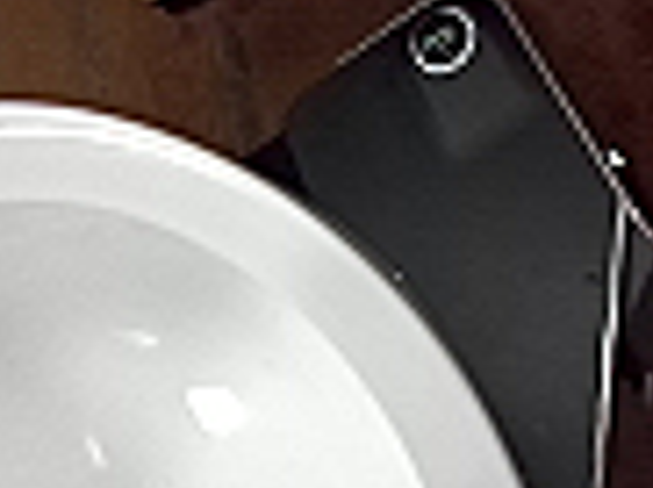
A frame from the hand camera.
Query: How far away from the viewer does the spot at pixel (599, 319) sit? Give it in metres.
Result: 0.427
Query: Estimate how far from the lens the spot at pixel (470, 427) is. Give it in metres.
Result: 0.143
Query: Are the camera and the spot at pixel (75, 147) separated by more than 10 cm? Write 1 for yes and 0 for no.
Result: 1
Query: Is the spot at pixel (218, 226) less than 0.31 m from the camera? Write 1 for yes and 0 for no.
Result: 1
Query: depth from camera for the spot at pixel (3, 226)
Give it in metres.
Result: 0.161
